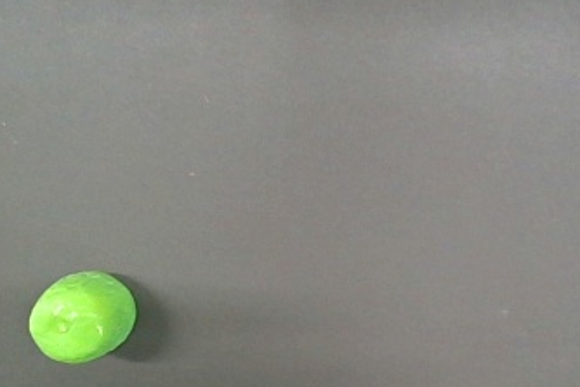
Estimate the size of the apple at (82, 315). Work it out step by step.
Real size ~ 7.2 cm
Edge pixels: (63, 277), (102, 356)
Apparent size = sqrt((102 - 63)**2 + (356 - 277)**2) = 88 px
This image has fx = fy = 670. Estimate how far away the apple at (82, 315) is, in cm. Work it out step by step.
Depth = focal length * real size / apparent size = 670 * 7.2 / 88 = 54.8 cm
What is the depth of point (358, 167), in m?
0.562
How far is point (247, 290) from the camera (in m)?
0.586
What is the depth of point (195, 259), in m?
0.582
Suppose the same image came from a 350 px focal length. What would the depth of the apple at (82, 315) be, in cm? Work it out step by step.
Depth = focal length * real size / apparent size = 350 * 7.2 / 88 = 28.6 cm
